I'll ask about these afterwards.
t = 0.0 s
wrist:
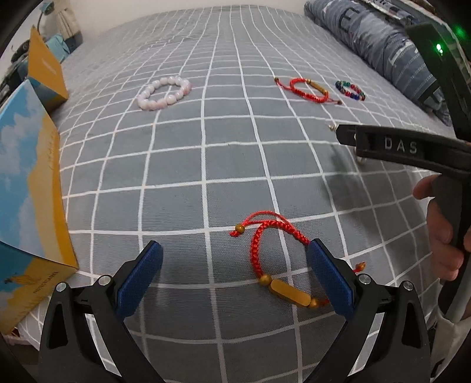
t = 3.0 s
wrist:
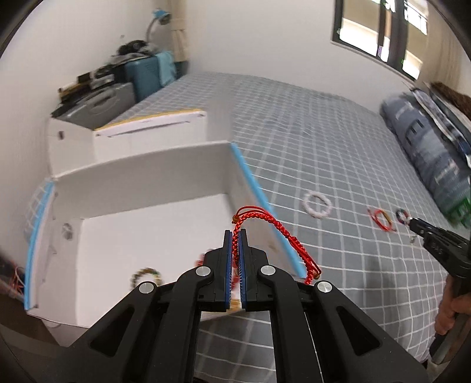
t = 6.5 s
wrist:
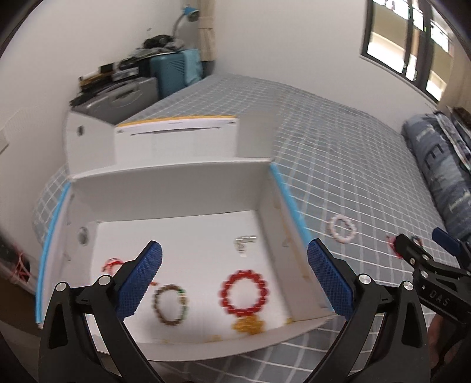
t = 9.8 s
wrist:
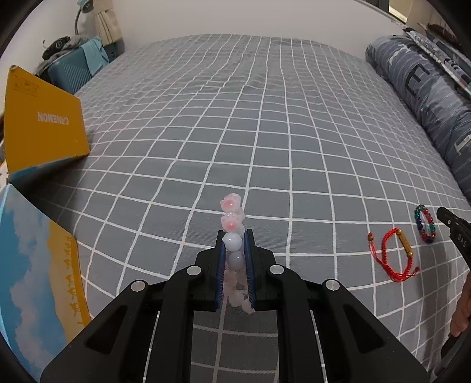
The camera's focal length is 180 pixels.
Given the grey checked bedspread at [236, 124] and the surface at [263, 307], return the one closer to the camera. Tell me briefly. Pretty sure it's the surface at [263, 307].
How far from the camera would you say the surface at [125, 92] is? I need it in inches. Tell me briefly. About 16.4 inches from the camera.
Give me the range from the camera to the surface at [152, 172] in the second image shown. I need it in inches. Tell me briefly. That's 10.8 inches.
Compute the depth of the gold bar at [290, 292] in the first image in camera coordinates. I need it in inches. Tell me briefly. I'd say 3.7 inches.
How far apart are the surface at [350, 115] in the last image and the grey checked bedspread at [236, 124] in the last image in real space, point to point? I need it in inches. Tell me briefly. Roughly 11.0 inches in a straight line.
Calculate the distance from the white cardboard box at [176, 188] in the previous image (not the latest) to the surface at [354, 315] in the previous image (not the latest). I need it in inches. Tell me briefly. It's about 10.6 inches.
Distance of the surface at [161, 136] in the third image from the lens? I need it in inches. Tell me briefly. Estimated at 17.0 inches.
